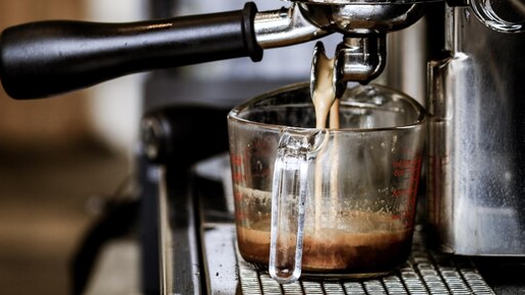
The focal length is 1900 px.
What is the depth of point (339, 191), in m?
0.778
